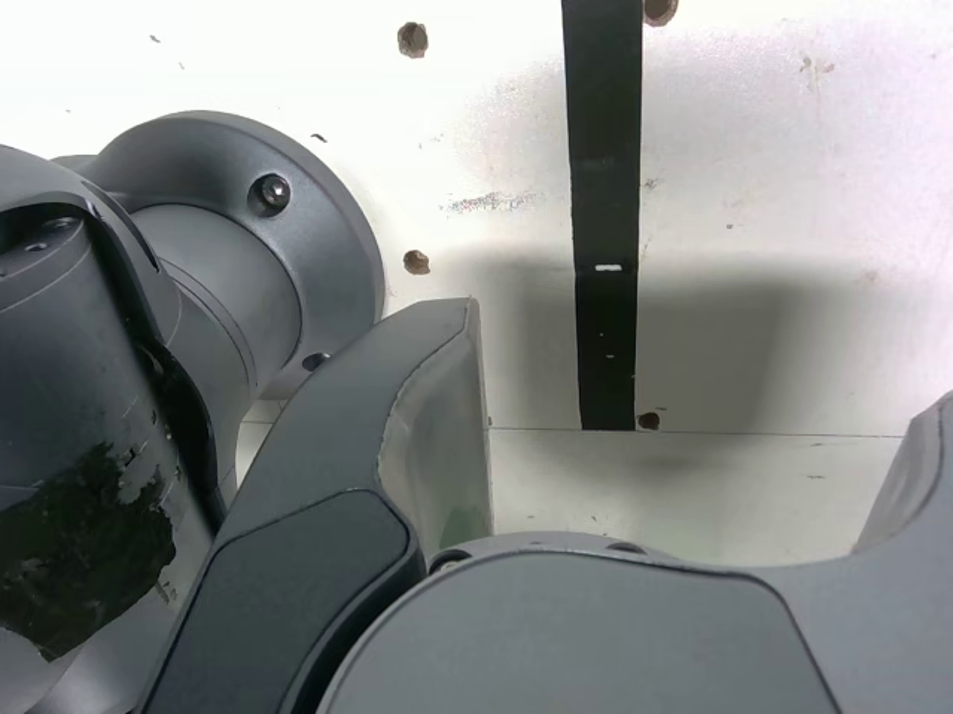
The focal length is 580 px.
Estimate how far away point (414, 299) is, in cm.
20.4
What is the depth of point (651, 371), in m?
0.204
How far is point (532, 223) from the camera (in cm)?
18.1
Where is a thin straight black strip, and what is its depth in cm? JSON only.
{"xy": [600, 29], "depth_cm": 14.9}
